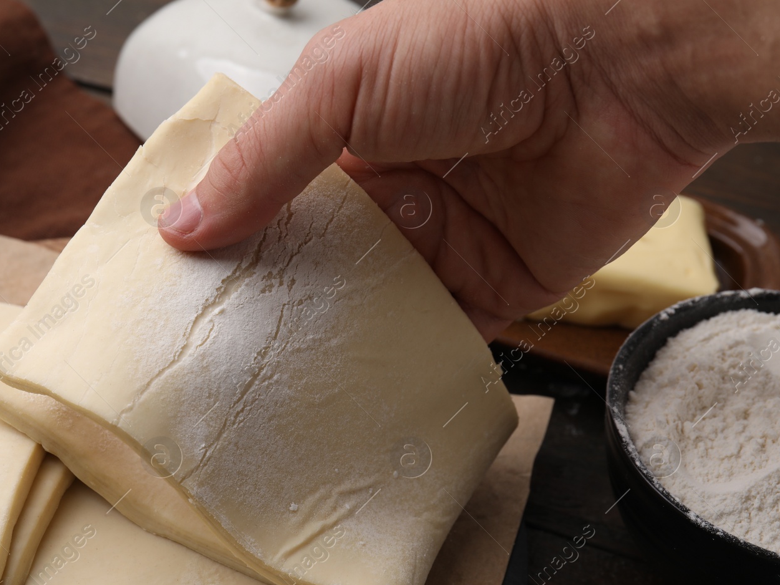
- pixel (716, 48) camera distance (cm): 32.5
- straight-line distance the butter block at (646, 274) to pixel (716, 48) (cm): 12.7
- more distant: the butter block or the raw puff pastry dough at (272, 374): butter block
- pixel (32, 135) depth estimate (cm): 49.7
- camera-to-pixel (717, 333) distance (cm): 37.3
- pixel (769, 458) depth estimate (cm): 34.3
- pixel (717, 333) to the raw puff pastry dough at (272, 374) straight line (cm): 14.9
